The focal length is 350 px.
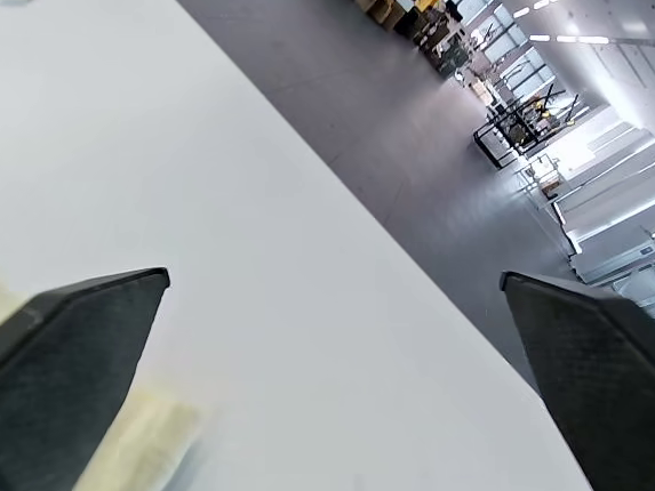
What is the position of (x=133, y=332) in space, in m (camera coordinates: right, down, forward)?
(-0.046, 0.021, 0.084)

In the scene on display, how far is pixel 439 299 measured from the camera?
318 millimetres

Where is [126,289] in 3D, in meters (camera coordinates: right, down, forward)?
(-0.046, 0.010, 0.081)

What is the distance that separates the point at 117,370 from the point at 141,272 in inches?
0.94

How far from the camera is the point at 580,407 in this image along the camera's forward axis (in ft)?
0.217

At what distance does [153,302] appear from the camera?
0.092m

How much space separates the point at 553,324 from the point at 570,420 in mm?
19

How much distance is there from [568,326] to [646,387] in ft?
0.060

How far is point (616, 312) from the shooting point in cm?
6.0

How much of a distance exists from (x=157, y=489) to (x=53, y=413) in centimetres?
7.3

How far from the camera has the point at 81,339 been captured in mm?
66

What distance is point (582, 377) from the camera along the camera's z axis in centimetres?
6.6

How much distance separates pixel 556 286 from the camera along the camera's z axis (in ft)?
0.249

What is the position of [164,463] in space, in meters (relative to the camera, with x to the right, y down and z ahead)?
(-0.055, 0.074, 0.117)

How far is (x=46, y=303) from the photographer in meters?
0.064

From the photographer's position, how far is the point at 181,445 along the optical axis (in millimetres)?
124

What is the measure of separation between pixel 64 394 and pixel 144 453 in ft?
0.228

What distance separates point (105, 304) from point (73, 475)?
3.2 cm
